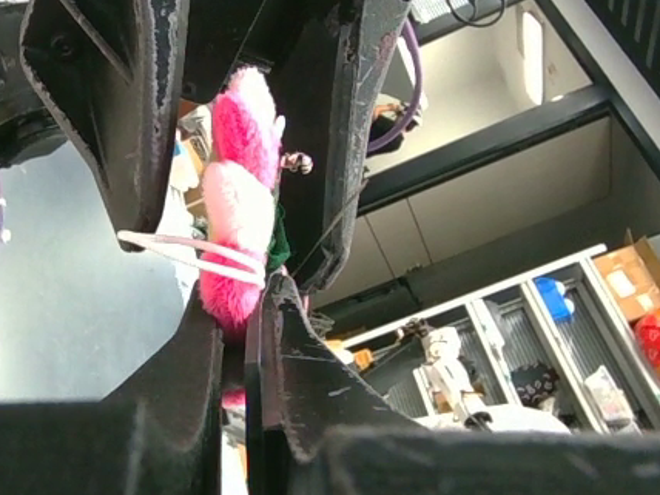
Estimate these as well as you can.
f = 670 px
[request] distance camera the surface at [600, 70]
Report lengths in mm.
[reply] The depth is 4253 mm.
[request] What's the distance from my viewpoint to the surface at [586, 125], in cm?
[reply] That's 418.9 cm.
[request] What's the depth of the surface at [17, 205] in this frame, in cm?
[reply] I'd estimate 54.0 cm.
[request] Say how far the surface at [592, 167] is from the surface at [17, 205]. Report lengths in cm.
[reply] roughly 427.3 cm
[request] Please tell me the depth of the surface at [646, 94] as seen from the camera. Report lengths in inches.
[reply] Roughly 163.6 in from the viewpoint.
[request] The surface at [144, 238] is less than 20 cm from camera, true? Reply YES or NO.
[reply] YES
